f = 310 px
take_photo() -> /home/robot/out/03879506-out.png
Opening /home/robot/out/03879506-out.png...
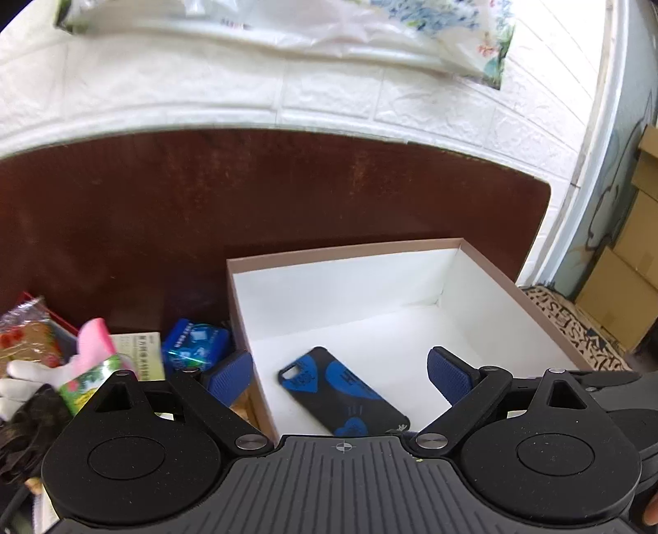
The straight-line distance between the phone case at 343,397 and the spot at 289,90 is 29.9 cm.
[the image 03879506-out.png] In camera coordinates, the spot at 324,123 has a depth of 26.8 cm.
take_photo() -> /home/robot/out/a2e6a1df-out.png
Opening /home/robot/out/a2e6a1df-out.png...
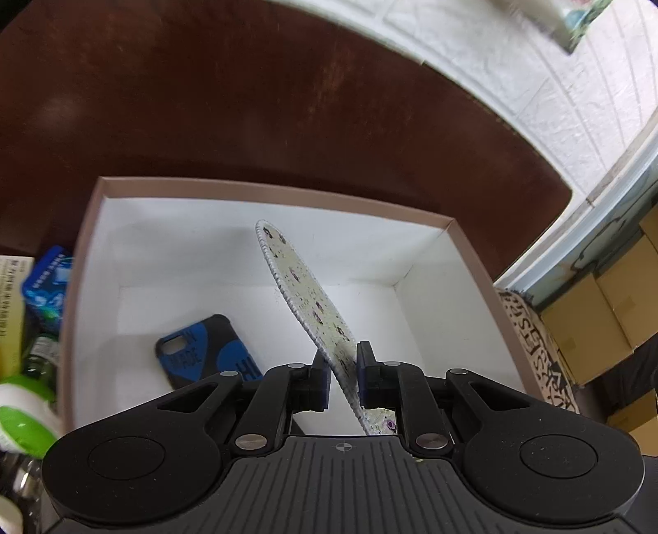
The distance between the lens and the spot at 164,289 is 23.2 cm.
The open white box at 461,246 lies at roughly 27.8 cm from the camera.
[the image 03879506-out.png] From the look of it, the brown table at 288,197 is 27.0 cm from the camera.
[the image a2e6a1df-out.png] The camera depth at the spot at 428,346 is 31.5 cm.
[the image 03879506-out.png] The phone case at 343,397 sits 29.5 cm from the camera.
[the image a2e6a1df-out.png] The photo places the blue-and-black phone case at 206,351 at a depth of 21.6 cm.
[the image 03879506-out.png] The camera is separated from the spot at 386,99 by 28.1 cm.
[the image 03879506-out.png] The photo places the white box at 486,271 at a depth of 35.9 cm.
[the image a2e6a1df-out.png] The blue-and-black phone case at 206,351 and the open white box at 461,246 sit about 24.4 cm from each other.
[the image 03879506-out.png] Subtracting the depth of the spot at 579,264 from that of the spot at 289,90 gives -63.8 cm.
